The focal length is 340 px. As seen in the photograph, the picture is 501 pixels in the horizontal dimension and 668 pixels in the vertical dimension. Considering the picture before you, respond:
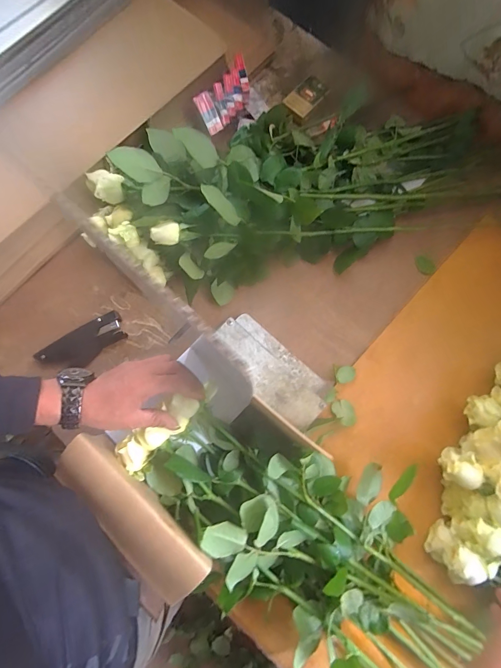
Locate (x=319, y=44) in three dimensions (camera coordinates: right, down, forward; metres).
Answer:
(0.149, -0.628, 0.741)

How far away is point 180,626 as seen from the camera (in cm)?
113.5

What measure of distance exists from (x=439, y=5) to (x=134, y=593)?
3.149 ft

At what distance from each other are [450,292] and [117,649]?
27.05 inches

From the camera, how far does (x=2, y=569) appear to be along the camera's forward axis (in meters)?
0.248

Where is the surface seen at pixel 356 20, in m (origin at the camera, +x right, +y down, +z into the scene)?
(0.211, -0.627, 0.682)

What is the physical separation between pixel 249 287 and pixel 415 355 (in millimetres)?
315

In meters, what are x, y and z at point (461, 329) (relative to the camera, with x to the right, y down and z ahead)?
(0.377, -0.008, 0.611)

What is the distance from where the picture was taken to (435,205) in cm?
63.5

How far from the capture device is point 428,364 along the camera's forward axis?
1.956 feet

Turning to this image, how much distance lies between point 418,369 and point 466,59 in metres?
0.553

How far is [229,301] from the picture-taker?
60.5cm

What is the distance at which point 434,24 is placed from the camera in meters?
0.594

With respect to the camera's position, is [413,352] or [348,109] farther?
[413,352]

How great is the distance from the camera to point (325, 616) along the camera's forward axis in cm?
46.4

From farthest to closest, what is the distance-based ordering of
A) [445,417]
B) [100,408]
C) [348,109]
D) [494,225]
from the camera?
[494,225] > [445,417] > [348,109] > [100,408]

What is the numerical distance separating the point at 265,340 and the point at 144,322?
218mm

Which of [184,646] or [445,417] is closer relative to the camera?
[445,417]

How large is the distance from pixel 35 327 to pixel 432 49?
2.883 feet

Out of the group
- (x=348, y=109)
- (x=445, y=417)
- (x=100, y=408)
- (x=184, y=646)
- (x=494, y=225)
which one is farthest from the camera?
(x=184, y=646)

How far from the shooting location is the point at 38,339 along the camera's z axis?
599 mm

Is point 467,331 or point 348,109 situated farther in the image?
point 467,331

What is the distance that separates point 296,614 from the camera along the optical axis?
46.0cm
